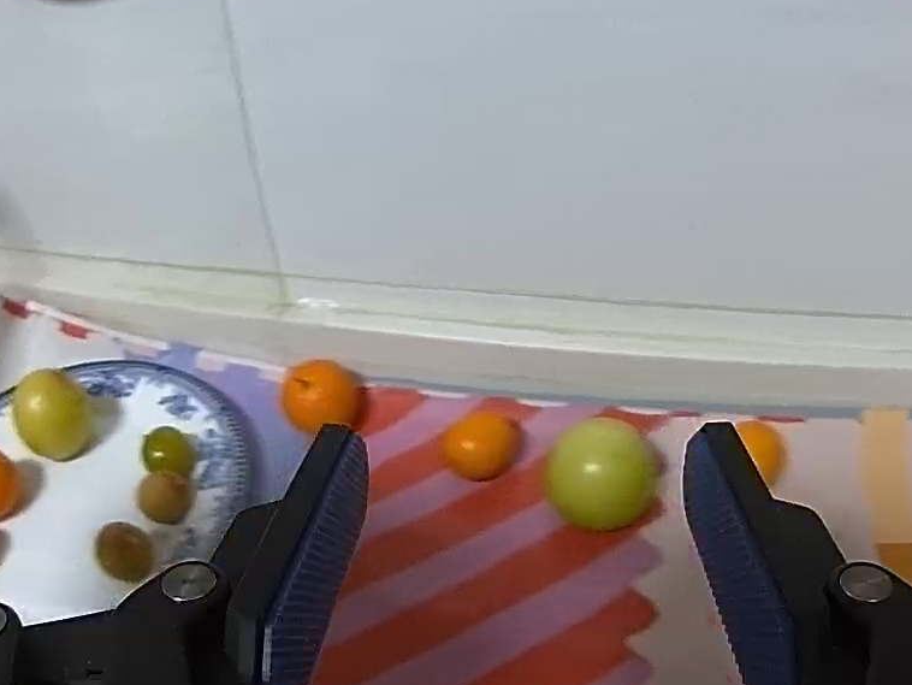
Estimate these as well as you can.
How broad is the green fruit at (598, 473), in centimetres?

Roughly 4.8 cm.

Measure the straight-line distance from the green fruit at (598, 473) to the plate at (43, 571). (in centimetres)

Roughly 27.2 cm.

